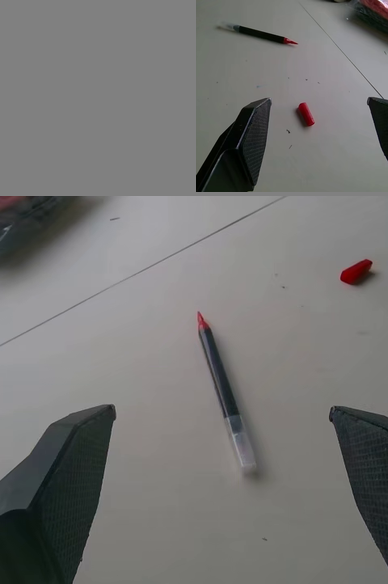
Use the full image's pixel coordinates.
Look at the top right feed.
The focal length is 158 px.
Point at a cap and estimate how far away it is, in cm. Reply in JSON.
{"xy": [306, 113], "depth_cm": 20.1}
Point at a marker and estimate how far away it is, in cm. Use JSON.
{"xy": [260, 34], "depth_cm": 28.5}
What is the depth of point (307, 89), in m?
0.243
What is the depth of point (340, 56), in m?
0.321
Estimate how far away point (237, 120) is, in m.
0.068
